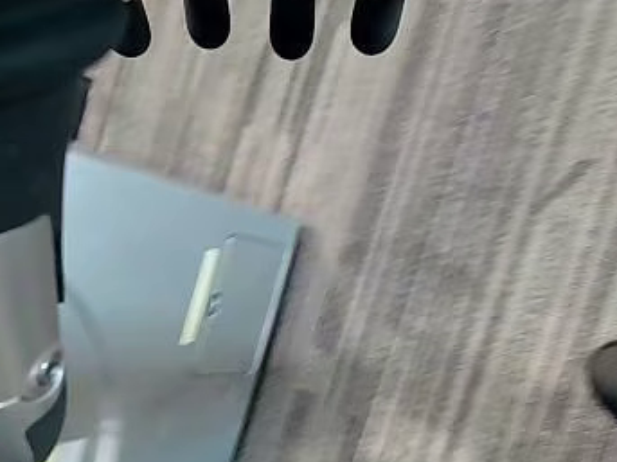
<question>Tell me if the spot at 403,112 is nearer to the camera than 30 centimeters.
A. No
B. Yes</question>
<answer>A</answer>
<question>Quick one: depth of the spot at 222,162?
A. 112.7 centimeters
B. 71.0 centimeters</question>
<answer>B</answer>
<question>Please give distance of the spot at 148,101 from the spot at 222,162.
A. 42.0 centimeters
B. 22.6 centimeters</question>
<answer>B</answer>
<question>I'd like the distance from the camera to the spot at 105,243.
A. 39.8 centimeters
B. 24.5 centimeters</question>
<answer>A</answer>
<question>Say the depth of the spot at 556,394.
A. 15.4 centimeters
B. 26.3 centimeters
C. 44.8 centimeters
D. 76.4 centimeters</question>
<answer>C</answer>
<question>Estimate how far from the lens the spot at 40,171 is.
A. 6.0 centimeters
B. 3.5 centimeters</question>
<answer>A</answer>
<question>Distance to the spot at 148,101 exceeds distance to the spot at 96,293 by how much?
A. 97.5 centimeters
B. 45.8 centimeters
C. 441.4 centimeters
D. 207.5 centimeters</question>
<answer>B</answer>
